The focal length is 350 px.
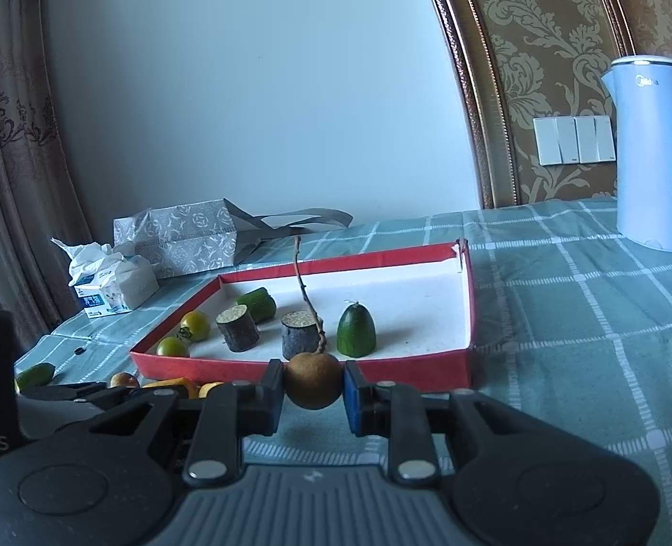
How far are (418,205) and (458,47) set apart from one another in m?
0.354

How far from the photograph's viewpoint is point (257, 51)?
0.707m

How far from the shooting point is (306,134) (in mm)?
764

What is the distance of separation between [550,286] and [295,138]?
0.644 meters

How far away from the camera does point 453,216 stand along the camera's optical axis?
1.896ft

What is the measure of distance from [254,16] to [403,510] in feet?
3.011

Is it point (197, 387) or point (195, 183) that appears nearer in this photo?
point (197, 387)

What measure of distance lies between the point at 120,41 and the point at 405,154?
91.8 cm

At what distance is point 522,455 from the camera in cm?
5.6

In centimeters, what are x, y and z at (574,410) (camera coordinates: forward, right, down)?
(17.2, 14.9, 8.3)

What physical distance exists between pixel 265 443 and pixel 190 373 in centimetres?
10.3

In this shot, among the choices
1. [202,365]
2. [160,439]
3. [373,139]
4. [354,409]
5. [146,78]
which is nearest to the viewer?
[160,439]

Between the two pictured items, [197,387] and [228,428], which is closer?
[228,428]

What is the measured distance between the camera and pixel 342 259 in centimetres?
41.3

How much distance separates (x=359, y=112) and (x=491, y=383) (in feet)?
2.134

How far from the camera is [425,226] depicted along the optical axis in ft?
1.821

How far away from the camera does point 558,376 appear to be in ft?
0.660

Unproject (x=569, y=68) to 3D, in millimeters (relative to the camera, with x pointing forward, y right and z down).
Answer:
(478, 445, -381)

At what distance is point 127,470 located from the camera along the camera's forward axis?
0.048 meters

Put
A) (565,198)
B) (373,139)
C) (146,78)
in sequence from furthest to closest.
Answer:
(146,78) → (373,139) → (565,198)

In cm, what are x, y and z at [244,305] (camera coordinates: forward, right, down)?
(33.9, -8.9, 3.1)

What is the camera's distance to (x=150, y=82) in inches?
31.66
